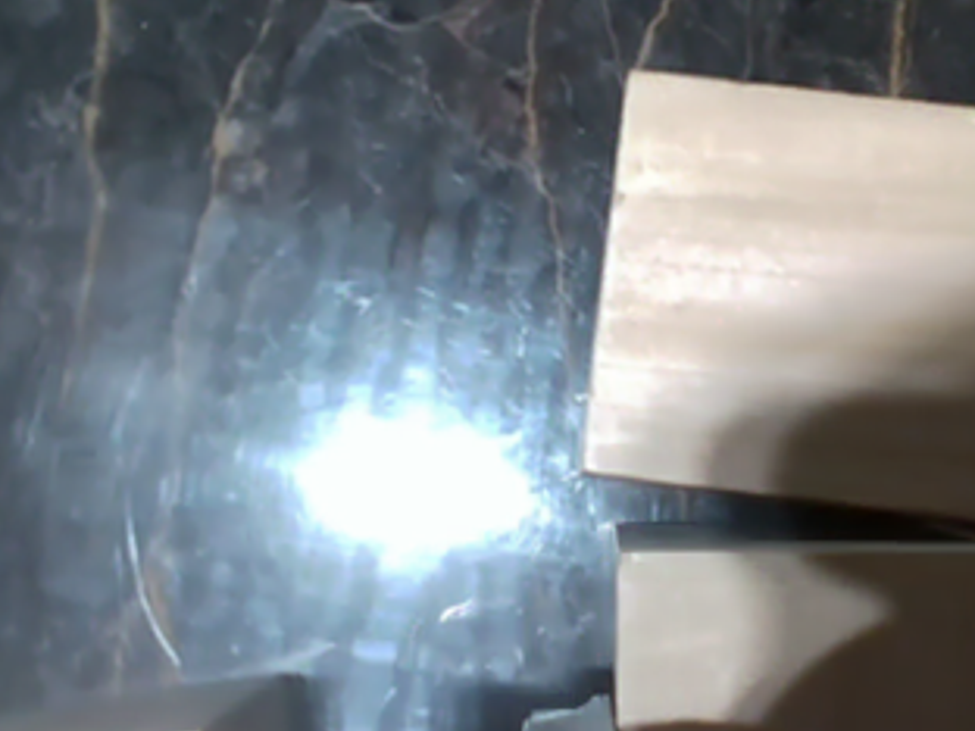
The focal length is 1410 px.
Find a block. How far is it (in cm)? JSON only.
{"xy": [820, 213], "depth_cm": 20.3}
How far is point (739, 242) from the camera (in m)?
0.204
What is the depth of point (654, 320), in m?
0.203
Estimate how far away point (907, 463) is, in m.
0.202
